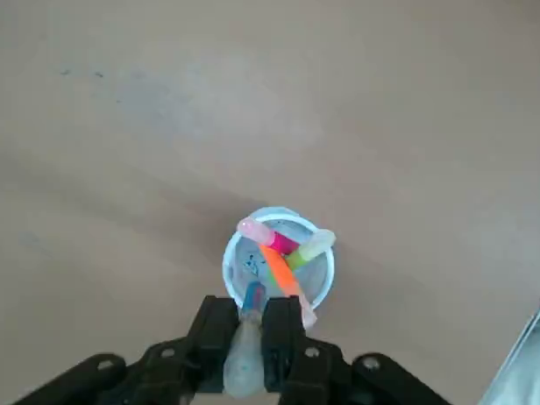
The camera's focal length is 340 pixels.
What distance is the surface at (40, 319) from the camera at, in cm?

36.5

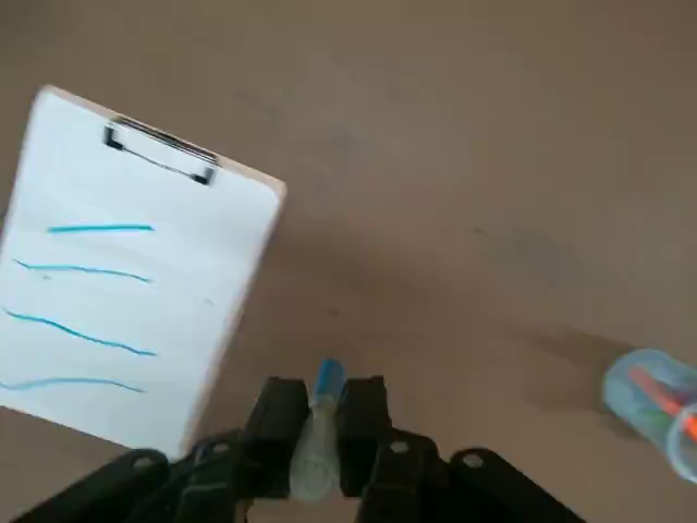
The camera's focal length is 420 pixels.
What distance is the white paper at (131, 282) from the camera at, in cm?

39.1

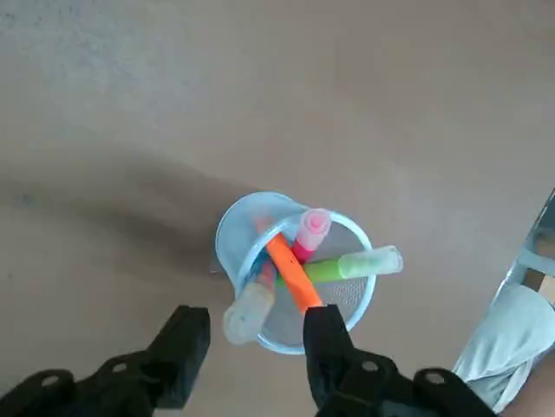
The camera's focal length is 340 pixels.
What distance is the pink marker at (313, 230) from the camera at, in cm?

16.7

